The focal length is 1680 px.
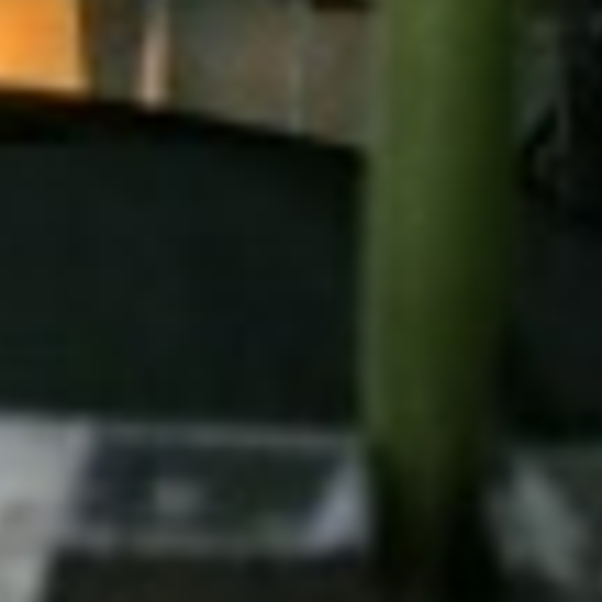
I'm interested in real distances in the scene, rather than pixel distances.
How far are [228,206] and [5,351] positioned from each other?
161 millimetres

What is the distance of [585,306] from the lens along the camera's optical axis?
106.8 centimetres

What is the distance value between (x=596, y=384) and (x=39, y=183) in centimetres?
36.9

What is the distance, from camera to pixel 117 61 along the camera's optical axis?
233.2 cm

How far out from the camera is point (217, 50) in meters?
2.19

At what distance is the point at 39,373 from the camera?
100.9cm

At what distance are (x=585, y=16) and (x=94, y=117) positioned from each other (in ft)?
2.38

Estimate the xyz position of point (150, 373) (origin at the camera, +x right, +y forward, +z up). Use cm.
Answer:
(-9.0, 100.6, -4.3)

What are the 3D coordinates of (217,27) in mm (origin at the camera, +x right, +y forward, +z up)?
(-107, 2174, 350)

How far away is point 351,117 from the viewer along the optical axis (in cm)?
223.8

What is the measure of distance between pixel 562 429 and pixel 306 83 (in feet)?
4.08

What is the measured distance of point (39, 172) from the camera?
105.9cm

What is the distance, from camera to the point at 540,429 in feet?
3.41

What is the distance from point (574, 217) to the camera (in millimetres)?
1117

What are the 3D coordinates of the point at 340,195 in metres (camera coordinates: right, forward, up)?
(0.024, 1.050, 0.066)

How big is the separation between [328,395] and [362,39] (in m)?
1.25

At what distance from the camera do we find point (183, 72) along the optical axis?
2.20m

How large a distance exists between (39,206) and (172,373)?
0.14 metres
